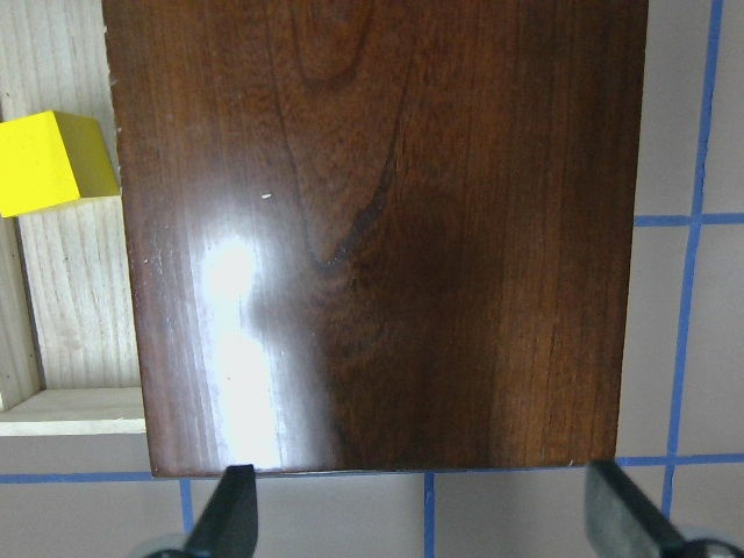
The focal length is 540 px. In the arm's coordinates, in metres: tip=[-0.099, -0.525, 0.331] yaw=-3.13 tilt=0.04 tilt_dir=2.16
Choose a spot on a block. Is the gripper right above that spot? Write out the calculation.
Block: at (55, 162)
Spot straight below the gripper: (394, 353)
Offset right in the image ~ -0.189 m
Offset up in the image ~ 0.106 m
Image right, in the arm's axes = (cos(yaw), sin(yaw)) = (cos(-3.13), sin(-3.13)) = (-1.000, -0.012)
Image up, in the arm's axes = (-sin(yaw), cos(yaw)) = (0.012, -1.000)
Move = offset right * image right + offset up * image up = -0.189 * (-1.000, -0.012) + 0.106 * (0.012, -1.000) = (0.190, -0.104) m
Target = tip + move = (-0.099, -0.525) + (0.190, -0.104) = (0.091, -0.629) m
Distance to move = sqrt(0.190**2 + (-0.104)**2) = 0.217 m
Lined up (within 0.02 m)? 0.217 >= 0.02, so no
